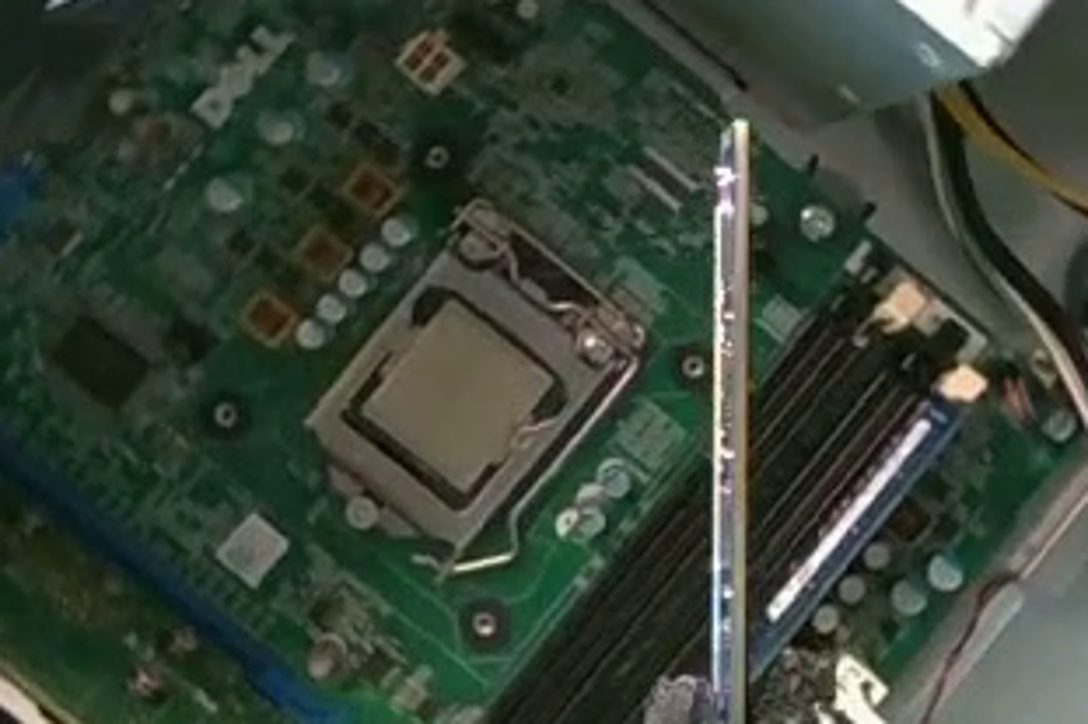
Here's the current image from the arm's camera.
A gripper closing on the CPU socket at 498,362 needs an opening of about 2.0 inches.
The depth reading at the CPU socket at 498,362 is 12.2 inches.
